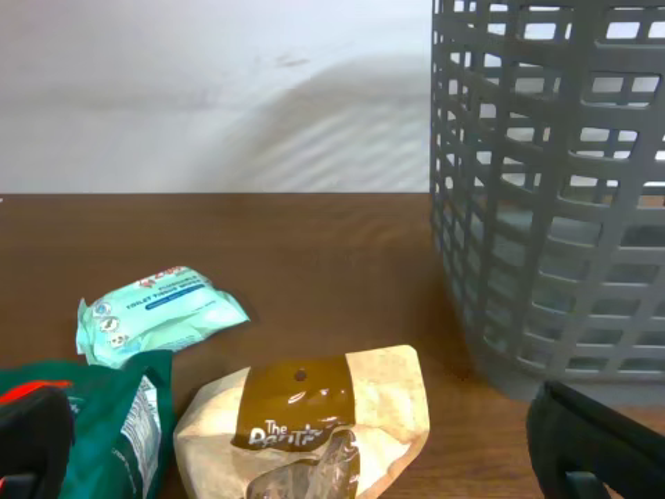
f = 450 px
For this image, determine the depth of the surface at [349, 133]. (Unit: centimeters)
about 58.3 centimeters
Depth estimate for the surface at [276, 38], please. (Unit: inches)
about 20.6 inches
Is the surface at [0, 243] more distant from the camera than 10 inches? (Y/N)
Y
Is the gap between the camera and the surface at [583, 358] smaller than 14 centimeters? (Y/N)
N
